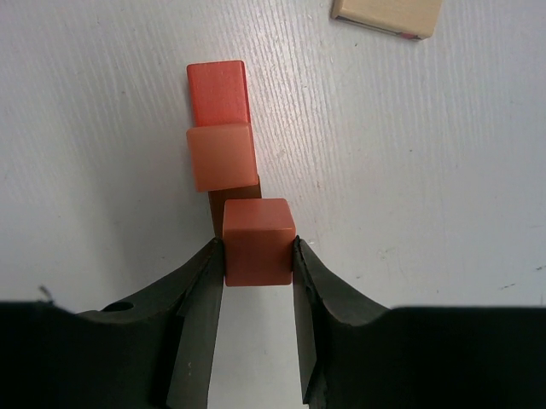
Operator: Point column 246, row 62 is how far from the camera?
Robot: 19.9cm
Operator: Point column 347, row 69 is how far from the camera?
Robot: 20.7cm
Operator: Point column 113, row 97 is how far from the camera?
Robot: 19.4cm
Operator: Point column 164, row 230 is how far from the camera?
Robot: 21.9cm
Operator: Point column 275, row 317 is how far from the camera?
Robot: 24.7cm
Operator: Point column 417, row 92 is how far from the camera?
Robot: 21.7cm
